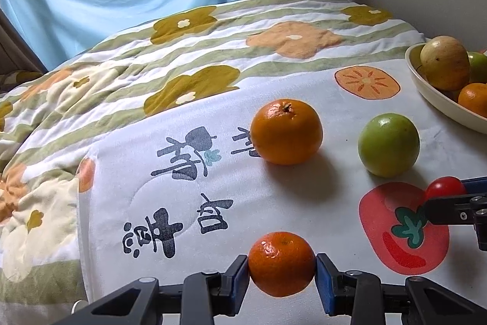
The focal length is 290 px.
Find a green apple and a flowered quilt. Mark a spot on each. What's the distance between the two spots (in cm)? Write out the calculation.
Green apple: pixel (389, 143), depth ≈ 21.2 cm
Flowered quilt: pixel (141, 72), depth ≈ 75.6 cm
Offset in the image plane ≈ 62.5 cm
Depth offset = 75.6 - 21.2 = 54.4 cm
Total distance = √(offset in the image plane² + depth offset²) = √(62.5² + 54.4²) = 82.9 cm
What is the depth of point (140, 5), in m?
1.077
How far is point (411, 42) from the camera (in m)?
0.761
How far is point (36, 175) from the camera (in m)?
0.525
